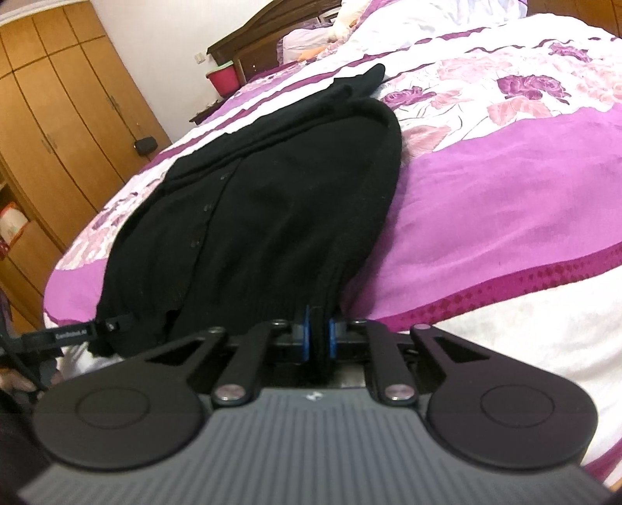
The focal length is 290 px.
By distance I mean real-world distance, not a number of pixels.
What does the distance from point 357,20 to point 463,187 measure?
4.755ft

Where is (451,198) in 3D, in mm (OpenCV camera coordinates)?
(80, -25, 155)

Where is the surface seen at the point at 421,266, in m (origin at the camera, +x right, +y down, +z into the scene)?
(0.054, 0.014, 0.140)

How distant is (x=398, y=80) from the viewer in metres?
0.362

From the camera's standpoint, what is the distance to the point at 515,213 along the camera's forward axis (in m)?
0.127

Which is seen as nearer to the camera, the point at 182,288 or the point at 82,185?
the point at 182,288

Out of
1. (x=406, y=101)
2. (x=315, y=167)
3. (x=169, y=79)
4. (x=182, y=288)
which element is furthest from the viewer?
(x=169, y=79)

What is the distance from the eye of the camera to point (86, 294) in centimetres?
33.7

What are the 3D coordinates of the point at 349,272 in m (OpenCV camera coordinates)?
(0.016, 0.015, 0.129)

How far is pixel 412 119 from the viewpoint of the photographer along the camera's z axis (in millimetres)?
243

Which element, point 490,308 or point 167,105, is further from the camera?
point 167,105

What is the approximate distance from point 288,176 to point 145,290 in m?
0.176

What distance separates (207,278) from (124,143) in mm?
2654

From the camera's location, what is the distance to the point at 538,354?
0.263 ft

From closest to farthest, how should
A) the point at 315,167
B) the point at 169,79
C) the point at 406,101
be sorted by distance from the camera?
1. the point at 315,167
2. the point at 406,101
3. the point at 169,79

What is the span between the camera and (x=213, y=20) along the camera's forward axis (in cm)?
179.9

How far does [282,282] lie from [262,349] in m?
0.089

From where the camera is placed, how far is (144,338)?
0.615 ft

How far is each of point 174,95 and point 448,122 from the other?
9.497ft

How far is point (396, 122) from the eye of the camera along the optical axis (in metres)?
0.222

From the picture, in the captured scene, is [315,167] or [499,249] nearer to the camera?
[499,249]

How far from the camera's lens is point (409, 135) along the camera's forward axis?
0.738 ft

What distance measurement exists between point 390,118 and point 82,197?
2.345 meters
